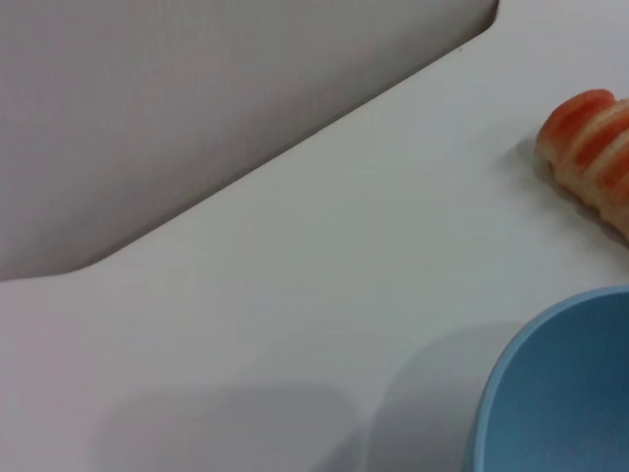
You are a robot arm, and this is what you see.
Give me the depth of the spot at (x=570, y=151). (Unit: cm) Answer in JSON. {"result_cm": 30.4}
depth of the spot at (x=425, y=264) relative to the spot at (x=247, y=388), how much more
(Unit: cm) Answer in JSON. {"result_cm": 4.0}
For the spot at (x=377, y=79) and the spot at (x=71, y=233), how much farther from the camera is the first (cm)? Answer in JSON. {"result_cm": 9.8}
The spot at (x=392, y=47) further away than the spot at (x=221, y=426)? Answer in JSON. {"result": true}
